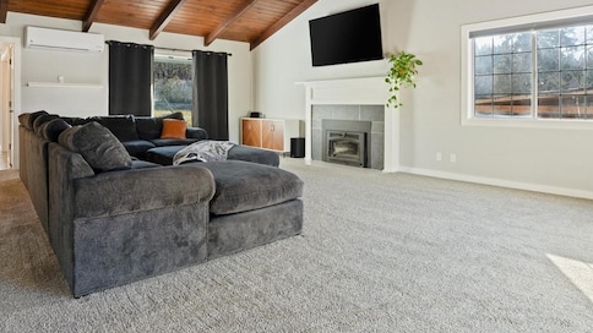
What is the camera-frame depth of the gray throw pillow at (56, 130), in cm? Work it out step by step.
Opposite edges: (64, 119), (44, 139)
True span across the line of sight ≈ 19.9 cm
Span in pixels = sqrt((64 - 44)^2 + (139 - 119)^2) = 28 px
Focal length ≈ 390 px
Depth = focal length * true span / span in pixels = 390 * 19.9 / 28 = 277.2 cm
